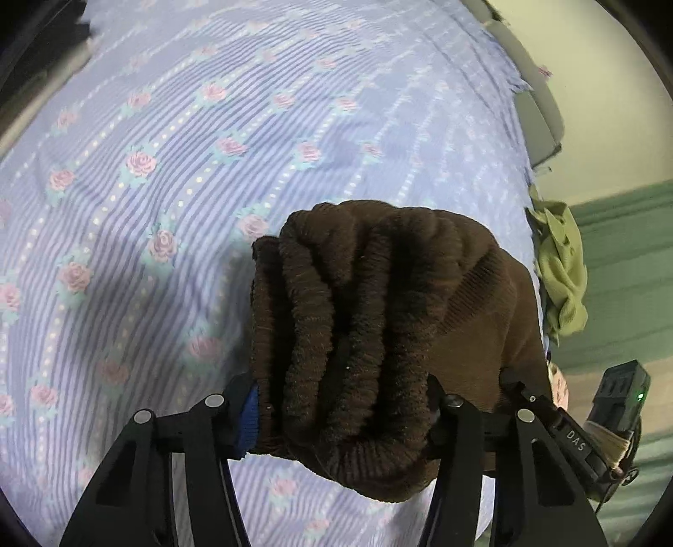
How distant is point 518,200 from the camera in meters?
0.585

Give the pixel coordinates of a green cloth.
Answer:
[560,269]

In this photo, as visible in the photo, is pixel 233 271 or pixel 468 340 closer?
pixel 468 340

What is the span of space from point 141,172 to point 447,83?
62.4 centimetres

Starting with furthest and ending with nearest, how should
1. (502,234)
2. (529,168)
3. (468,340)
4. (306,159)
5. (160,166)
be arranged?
(529,168), (502,234), (306,159), (160,166), (468,340)

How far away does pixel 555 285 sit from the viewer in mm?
583

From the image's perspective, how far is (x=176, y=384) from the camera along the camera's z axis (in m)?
0.123

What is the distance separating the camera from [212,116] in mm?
147

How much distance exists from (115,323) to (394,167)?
27.1cm

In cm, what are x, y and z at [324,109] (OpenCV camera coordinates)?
(-0.7, -16.5, 20.3)

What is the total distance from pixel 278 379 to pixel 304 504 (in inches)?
6.21

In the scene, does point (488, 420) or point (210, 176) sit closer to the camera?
point (488, 420)

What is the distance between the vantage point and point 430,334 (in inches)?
3.01

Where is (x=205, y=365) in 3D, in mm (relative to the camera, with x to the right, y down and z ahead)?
(-75, 47, 134)

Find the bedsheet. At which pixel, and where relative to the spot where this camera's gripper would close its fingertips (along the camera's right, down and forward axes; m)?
[177,177], offset (-0.098, -0.104, 0.003)

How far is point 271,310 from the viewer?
0.329 feet

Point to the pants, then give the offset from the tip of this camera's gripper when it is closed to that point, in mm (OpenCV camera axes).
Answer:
(362, 337), offset (10, -19, -50)

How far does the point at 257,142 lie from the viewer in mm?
165

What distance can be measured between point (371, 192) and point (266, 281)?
0.502ft

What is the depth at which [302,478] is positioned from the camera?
0.525ft
